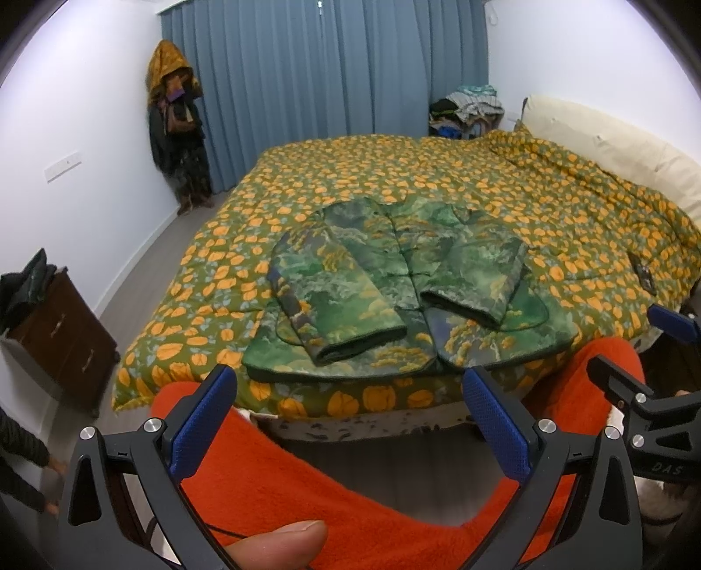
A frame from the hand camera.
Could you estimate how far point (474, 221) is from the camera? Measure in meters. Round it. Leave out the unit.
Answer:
0.60
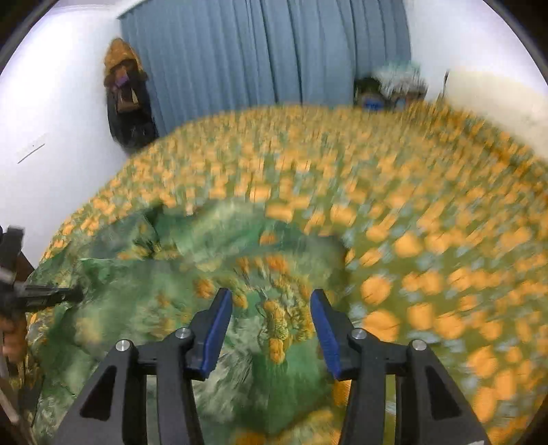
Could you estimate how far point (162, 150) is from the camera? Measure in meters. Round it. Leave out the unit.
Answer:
0.86
